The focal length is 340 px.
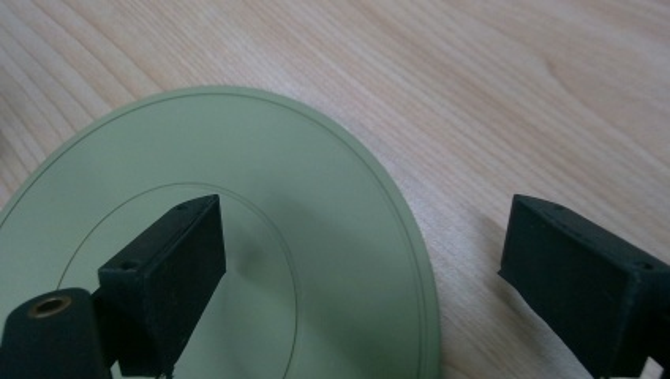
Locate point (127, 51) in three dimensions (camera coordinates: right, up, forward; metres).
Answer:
(-0.096, 0.064, 0.158)

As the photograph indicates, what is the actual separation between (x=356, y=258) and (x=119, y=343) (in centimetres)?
6.1

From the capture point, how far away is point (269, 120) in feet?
0.39

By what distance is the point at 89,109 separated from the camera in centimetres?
15.2

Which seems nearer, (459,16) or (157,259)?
(157,259)

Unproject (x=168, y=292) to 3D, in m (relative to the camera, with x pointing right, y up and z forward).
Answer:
(-0.031, -0.020, 0.064)

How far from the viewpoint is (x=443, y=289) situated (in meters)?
0.11

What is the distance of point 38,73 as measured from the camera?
16.4 centimetres

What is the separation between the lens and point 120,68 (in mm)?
156

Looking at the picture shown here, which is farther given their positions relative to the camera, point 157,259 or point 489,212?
point 489,212

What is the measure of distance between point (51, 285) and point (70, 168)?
0.04 metres

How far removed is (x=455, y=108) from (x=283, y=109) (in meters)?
0.06

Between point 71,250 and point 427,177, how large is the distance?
0.12 meters

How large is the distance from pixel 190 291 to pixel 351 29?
0.388 ft

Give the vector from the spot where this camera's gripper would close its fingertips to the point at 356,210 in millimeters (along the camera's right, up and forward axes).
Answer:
(-2, 0, -7)

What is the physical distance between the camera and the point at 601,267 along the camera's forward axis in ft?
0.20

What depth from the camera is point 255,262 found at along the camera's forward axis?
10.7 cm

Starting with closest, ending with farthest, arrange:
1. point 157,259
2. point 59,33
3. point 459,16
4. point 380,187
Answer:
point 157,259
point 380,187
point 459,16
point 59,33

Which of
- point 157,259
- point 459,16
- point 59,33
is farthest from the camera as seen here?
point 59,33

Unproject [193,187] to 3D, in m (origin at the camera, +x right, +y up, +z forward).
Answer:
(-0.048, 0.001, 0.116)

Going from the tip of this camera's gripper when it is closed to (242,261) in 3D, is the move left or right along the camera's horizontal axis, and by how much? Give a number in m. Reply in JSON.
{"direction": "left", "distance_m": 0.038}

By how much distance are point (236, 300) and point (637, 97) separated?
0.15m

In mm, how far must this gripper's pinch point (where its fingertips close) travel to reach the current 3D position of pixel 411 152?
29

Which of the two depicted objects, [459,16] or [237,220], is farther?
[459,16]

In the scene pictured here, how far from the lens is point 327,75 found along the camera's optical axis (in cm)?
13.8

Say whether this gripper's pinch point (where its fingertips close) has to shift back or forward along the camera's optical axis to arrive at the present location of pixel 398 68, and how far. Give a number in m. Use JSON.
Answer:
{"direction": "forward", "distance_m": 0.021}

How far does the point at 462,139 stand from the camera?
0.12 m
